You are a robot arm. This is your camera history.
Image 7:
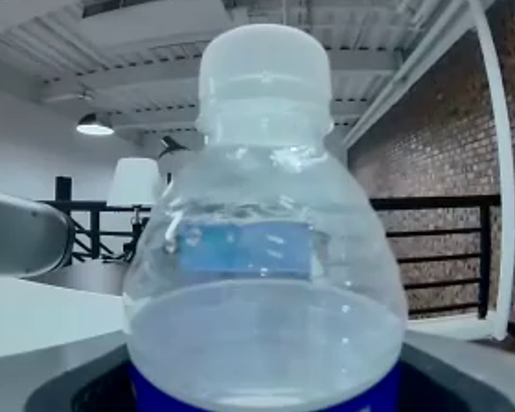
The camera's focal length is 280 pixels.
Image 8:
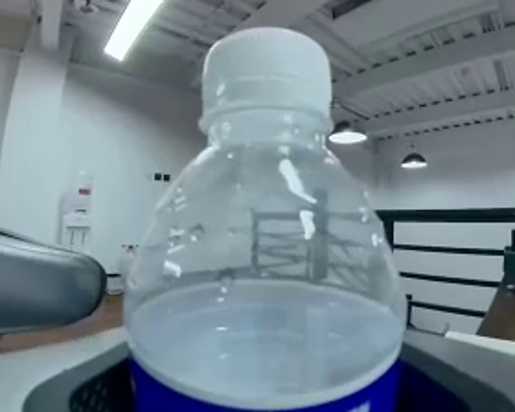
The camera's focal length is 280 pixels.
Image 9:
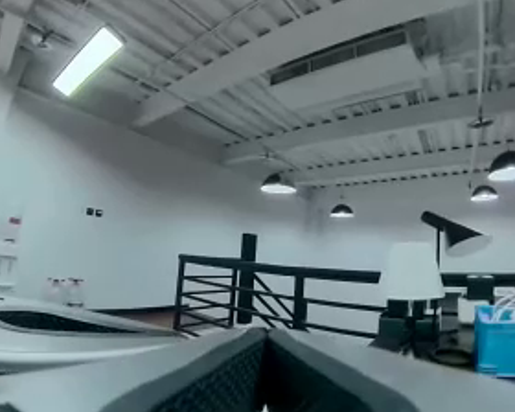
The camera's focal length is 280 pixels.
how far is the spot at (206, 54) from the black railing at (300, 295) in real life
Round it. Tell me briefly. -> Around 8 feet, point to point.
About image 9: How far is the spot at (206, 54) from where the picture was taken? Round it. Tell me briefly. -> 8 feet.
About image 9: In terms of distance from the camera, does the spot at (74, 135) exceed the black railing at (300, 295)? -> Yes
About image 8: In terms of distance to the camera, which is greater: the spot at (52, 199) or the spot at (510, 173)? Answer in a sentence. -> The spot at (510, 173) is further away.
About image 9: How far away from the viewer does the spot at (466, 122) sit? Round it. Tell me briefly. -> Depth: 10 feet.
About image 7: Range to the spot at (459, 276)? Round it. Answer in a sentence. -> The spot at (459, 276) sits about 6 feet away.
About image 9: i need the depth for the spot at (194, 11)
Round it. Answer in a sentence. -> It's about 6 feet away.
